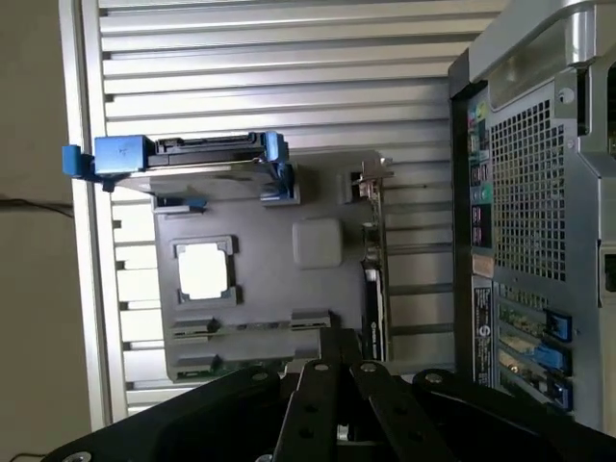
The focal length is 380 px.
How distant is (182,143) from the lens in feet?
0.681

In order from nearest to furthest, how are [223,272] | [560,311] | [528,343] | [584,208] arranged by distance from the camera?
[584,208]
[560,311]
[528,343]
[223,272]

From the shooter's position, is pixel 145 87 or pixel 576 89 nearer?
pixel 576 89

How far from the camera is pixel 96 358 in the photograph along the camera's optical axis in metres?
0.367

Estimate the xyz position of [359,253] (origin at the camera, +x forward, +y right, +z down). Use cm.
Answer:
(36.0, 4.9, 1.7)

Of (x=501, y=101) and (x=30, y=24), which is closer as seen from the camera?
(x=501, y=101)

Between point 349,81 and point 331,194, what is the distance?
4.44 inches

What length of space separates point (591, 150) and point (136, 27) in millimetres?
393

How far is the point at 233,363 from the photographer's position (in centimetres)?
35.7

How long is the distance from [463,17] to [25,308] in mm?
1452

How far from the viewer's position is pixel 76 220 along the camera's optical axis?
1.197ft

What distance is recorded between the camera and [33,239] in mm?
1217

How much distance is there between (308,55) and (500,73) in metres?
0.173

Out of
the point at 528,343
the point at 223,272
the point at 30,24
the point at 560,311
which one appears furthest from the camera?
the point at 30,24

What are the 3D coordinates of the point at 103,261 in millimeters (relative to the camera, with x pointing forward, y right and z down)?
(367, -199, 25)

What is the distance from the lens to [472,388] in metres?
0.098

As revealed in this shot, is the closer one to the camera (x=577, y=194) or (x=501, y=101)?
(x=577, y=194)

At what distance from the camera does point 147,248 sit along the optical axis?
366 millimetres

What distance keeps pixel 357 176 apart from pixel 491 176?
0.108 metres

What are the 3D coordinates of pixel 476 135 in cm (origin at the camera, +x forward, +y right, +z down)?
(32.7, 14.8, -8.7)

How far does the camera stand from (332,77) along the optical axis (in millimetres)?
366

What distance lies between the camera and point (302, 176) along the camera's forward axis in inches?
14.07

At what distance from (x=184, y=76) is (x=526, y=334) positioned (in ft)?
1.216
